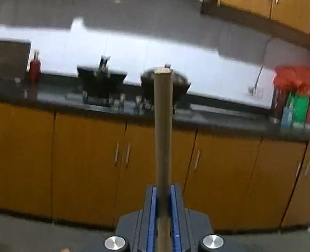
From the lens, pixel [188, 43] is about 1.83m away.
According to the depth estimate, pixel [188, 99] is 1.90m from the camera.
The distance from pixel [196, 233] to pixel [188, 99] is 1.85m.
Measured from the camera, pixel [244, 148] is 1.44m away.
